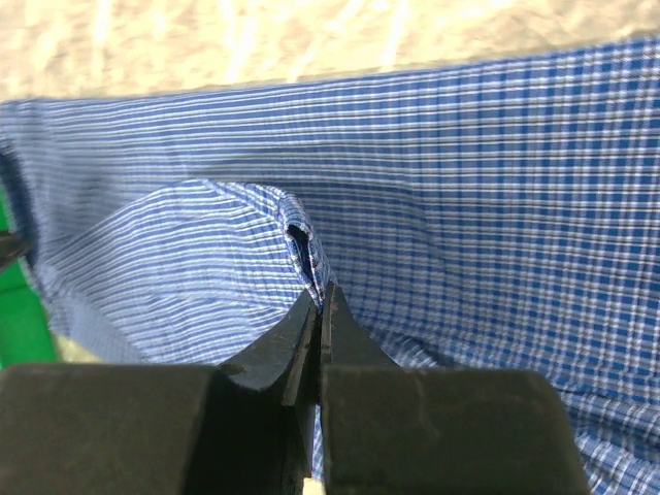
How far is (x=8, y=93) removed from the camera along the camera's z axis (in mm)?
431

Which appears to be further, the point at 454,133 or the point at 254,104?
the point at 254,104

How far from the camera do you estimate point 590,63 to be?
15.9 cm

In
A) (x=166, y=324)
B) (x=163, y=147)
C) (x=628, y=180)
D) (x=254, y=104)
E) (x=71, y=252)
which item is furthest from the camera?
(x=71, y=252)

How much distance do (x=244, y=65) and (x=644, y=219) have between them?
0.232 meters

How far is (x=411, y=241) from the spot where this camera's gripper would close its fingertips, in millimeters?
86

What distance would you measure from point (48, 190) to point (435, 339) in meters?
0.410

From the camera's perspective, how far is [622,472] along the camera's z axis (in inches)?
7.21

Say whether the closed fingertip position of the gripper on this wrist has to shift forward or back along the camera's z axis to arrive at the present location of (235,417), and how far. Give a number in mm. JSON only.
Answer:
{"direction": "back", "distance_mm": 107}

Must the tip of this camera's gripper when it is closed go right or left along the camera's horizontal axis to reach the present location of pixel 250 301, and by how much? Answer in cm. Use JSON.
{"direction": "left", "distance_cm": 5.8}

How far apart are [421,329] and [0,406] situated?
8.22 inches

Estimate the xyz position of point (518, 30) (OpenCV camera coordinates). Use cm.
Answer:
(7.9, -9.4, 17.5)

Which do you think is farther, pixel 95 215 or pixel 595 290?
pixel 95 215

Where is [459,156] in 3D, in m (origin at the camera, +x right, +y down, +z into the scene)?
(0.057, -0.042, 0.191)

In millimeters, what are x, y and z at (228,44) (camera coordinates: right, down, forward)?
(-71, -130, 260)

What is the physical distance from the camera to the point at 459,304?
0.214 m

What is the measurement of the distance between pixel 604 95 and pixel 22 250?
0.405 m

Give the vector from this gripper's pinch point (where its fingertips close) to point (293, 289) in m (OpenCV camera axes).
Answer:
(-0.023, 0.009, 0.109)

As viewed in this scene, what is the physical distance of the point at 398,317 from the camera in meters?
0.229

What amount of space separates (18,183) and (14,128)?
6.3 cm

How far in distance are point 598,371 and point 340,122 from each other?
0.175 meters

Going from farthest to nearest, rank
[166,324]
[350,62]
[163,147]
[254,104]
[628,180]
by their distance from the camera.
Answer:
[166,324] → [163,147] → [254,104] → [350,62] → [628,180]

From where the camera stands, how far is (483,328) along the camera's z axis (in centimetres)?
21.0

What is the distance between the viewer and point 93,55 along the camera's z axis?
1.109 feet

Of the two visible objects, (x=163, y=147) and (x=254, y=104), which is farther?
(x=163, y=147)

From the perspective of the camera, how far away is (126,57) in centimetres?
31.6

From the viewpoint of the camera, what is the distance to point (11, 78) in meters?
0.420
